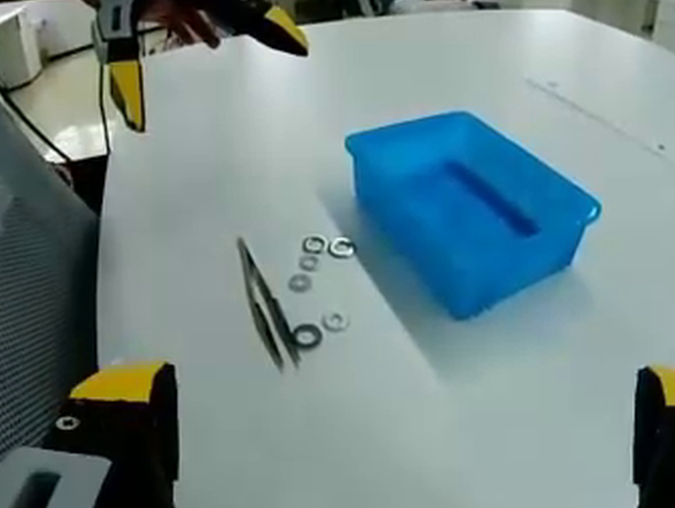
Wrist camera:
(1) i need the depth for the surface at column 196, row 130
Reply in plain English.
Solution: The range from the camera to the surface at column 196, row 130 is 0.468 m.
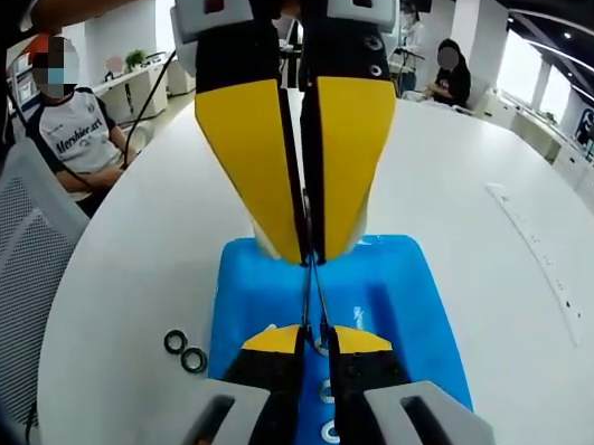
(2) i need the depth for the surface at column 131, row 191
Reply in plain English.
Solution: The range from the camera to the surface at column 131, row 191 is 0.257 m.
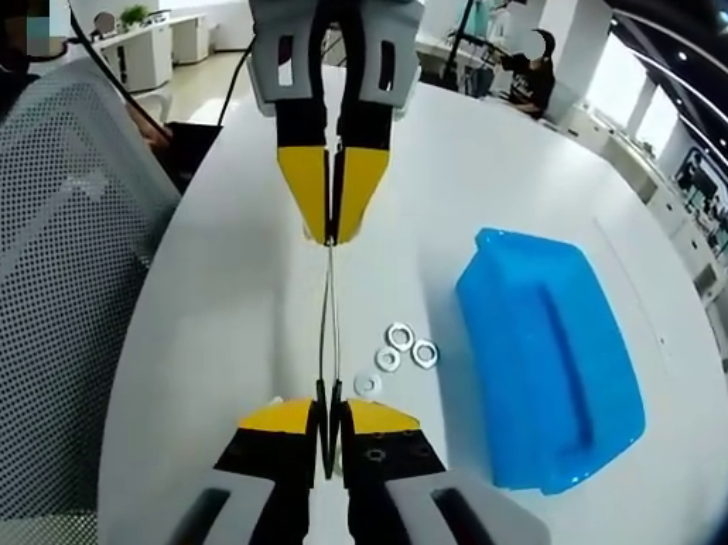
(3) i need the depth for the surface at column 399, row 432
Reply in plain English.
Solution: The range from the camera to the surface at column 399, row 432 is 0.082 m.
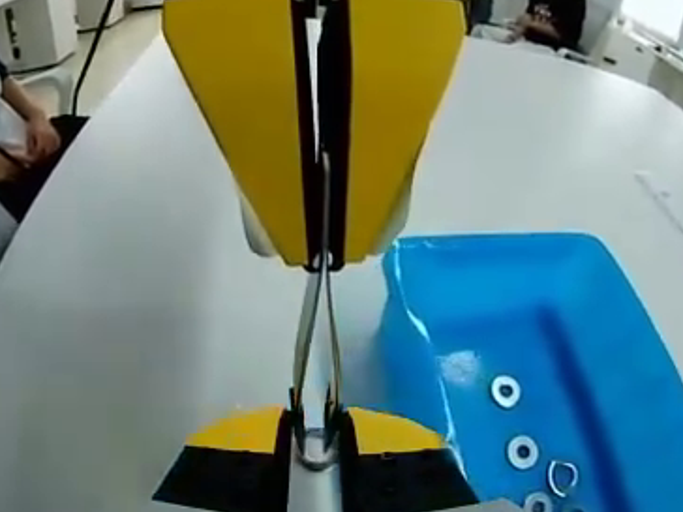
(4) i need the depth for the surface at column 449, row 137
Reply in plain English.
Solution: The range from the camera to the surface at column 449, row 137 is 0.335 m.
